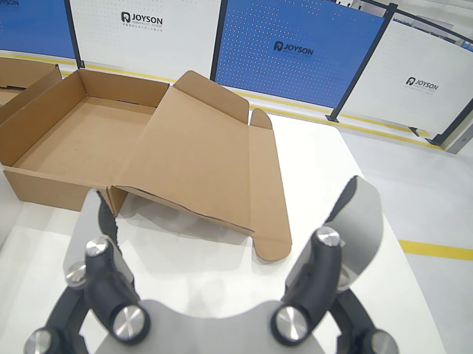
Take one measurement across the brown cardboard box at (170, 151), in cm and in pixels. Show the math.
Physical size ≈ 48.0 cm
Endpoints: (15, 113), (280, 178)
Apparent size = √((280 - 15)² + (178 - 113)²) = 273 px
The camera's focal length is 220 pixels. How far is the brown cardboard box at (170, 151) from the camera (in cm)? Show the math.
Distance = focal length × physical size / apparent size = 220 × 48.0 / 273 = 38.7 cm
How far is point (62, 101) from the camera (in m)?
0.432
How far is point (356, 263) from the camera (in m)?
0.082
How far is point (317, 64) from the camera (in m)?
2.161
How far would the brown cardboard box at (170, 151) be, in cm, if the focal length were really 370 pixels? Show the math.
Distance = focal length × physical size / apparent size = 370 × 48.0 / 273 = 65.1 cm
